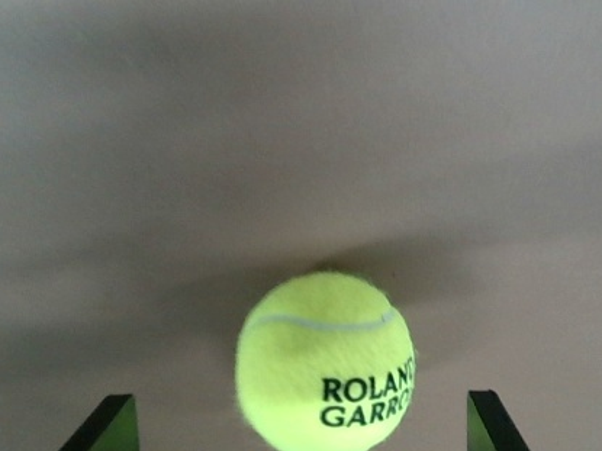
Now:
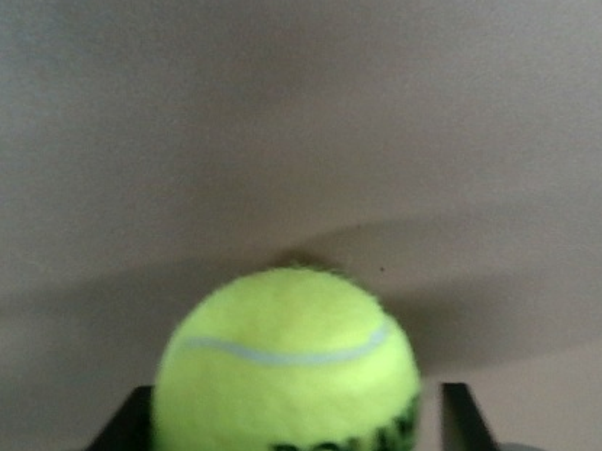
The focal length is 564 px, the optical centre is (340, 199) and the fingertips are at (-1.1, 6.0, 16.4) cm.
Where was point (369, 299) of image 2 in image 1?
[381, 294]
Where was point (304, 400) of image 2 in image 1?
[342, 352]
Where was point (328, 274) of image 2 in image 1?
[353, 277]
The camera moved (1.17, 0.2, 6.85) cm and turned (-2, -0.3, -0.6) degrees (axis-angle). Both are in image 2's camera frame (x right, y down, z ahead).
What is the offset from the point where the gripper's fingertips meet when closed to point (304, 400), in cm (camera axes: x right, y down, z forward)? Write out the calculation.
In image 1: (342, 352)
Lens distortion: small
Corrected for the turn = (342, 352) rotated by (2, 0.3, 0.6) degrees = (343, 331)
Parallax in y = 331 - 400 = -69 px
Pixels from centre = 331 - 199 = 132 px
Depth = (focal length * move down - pixels from centre * move ahead) / parallax = (564 * 0.2 - 132 * 6.85) / (-69) = (112.8 - 904.2) / (-69) = -791.4 / (-69) = 11.5 cm
Right of the camera = (x - centre x) * depth / focal length = (304 - 340) * 11.5 / 564 = -0.7 cm
Down from the camera = (y - centre y) * depth / focal length = (400 - 199) * 11.5 / 564 = 4.1 cm
From the fingertips = (right, down, depth) - fingertips = (-0.7, 4.1, 11.5) - (-1.1, 6.0, 16.4) = (0.4, -1.9, -4.9) cm
Would closing now pinch that exact spot? no
